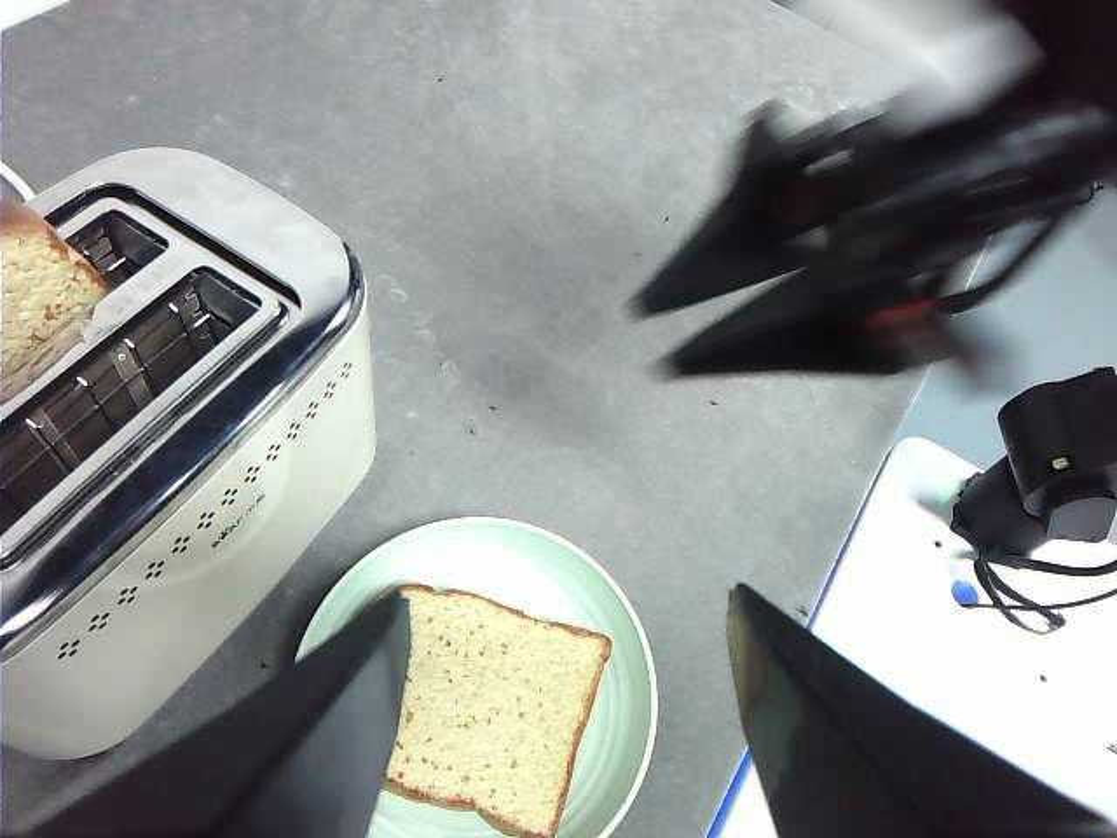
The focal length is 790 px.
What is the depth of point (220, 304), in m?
0.372
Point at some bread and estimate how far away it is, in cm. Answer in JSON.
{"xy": [501, 681], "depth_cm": 42.2}
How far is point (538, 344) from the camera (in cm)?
60.0
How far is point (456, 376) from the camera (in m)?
0.571
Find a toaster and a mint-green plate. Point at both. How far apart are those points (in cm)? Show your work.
Toaster: pixel (192, 444), depth ≈ 31.3 cm
Mint-green plate: pixel (513, 563), depth ≈ 48.0 cm
Offset across the image ≈ 13.8 cm
Depth offset = 48.0 - 31.3 = 16.7 cm
Distance = √(offset across the image² + depth offset²) = √(13.8² + 16.7²) = 21.7 cm
